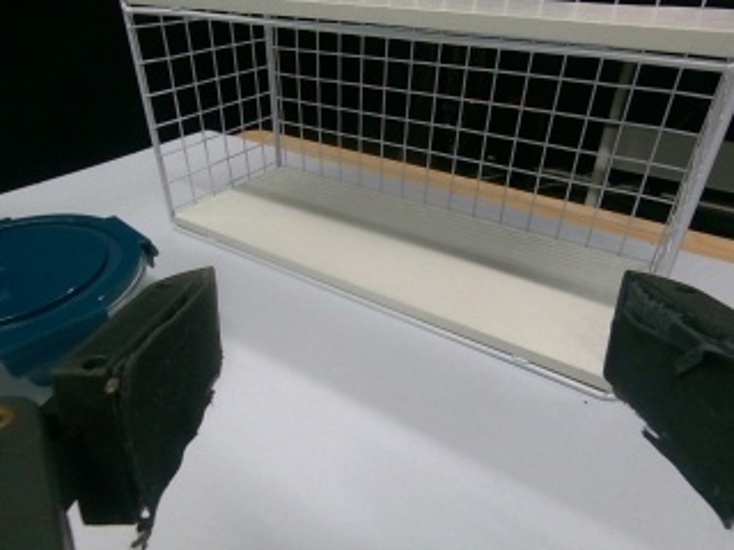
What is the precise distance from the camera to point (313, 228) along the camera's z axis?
1.464 feet

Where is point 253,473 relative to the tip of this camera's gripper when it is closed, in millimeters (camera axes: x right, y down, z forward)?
(-66, 94, 139)

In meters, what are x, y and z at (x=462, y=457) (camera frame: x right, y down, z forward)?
(0.050, 0.096, 0.262)

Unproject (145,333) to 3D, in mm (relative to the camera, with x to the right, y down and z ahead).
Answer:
(-32, 8, 72)

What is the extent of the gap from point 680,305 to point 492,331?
25.6cm

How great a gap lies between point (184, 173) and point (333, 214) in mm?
227

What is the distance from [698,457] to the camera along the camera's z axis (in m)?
0.07

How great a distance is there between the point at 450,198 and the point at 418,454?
1.051 ft

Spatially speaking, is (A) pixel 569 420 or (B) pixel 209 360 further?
(A) pixel 569 420

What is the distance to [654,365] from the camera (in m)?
0.08

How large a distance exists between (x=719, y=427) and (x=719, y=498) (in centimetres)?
1.0

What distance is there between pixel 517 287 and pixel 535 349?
69 mm

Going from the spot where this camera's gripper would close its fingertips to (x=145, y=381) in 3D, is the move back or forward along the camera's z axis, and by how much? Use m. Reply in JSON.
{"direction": "back", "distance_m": 0.043}

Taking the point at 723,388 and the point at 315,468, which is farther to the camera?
the point at 315,468

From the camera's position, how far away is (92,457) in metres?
0.07

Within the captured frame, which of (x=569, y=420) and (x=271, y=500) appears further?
(x=569, y=420)

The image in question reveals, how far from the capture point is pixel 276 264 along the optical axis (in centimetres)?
41.6

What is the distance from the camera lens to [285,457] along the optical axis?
0.26m

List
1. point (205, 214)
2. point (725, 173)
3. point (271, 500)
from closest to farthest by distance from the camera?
point (271, 500)
point (205, 214)
point (725, 173)

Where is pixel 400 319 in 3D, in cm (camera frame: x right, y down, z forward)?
(2.4, 3.2, 35.8)

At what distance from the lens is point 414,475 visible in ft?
0.83

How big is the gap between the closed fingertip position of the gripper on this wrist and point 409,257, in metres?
0.29

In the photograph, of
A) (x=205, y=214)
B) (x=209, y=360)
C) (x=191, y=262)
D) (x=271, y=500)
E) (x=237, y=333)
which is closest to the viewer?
(x=209, y=360)

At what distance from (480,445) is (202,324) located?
0.22 m

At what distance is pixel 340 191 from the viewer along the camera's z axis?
0.51 m

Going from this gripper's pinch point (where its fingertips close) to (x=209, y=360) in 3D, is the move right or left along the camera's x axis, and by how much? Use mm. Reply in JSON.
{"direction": "left", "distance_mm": 37}

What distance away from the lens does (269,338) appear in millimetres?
340
